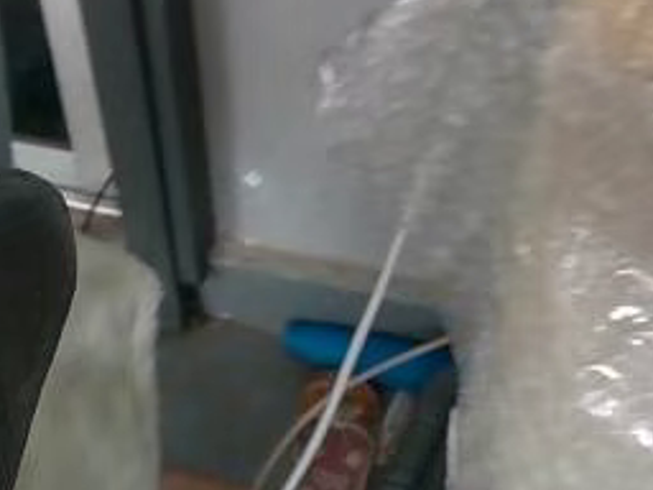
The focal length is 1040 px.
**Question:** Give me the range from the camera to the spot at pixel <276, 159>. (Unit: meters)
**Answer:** Approximately 0.918 m.

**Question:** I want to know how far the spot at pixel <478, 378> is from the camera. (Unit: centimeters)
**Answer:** Approximately 23.1 cm.

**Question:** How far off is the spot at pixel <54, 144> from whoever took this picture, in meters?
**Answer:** Approximately 1.025 m.

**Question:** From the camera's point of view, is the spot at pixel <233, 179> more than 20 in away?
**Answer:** Yes.

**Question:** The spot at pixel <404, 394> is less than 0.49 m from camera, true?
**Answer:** No.

